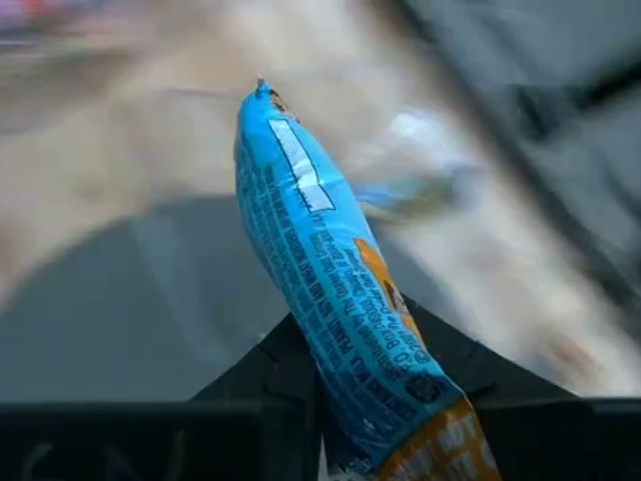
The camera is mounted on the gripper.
In the actual world, the spot at pixel 480,295 is how far from the spot at pixel 517,151? [meters]

0.132 meters

In the actual world, the spot at pixel 63,42 is how far from the spot at pixel 591,23? [meters]

0.426 meters

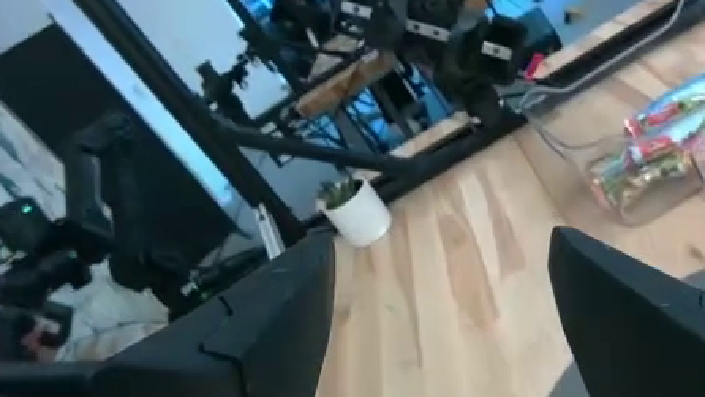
In the actual world, the spot at pixel 207,212 is how far from the spot at pixel 452,302? [meters]

3.300 meters

In the actual world, the spot at pixel 188,5 is how far from the spot at pixel 84,348? [meters]

2.226 meters

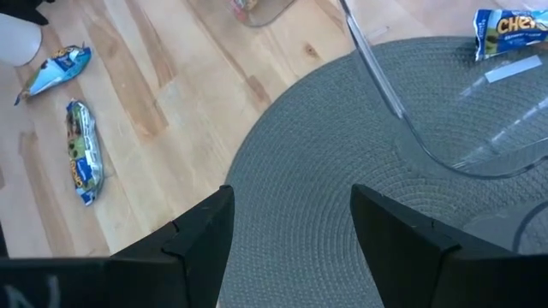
In the actual world, the spot at pixel 474,66 is how far from the spot at pixel 29,79? [meters]

0.526 meters

In the actual world, the spot at pixel 187,171 is how far from the spot at pixel 235,267? [meters]

0.111 meters

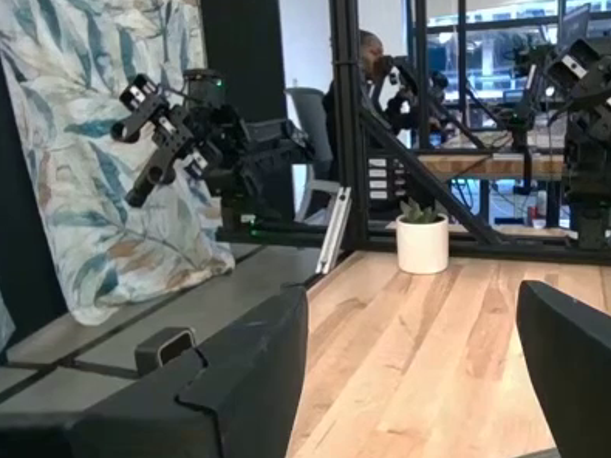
In the actual world, the spot at pixel 98,338 is how far from the spot at pixel 14,232? [meters]

0.597 meters

In the actual world, the spot at pixel 440,339 is how far from the spot at pixel 467,296? [meters]

0.120 meters

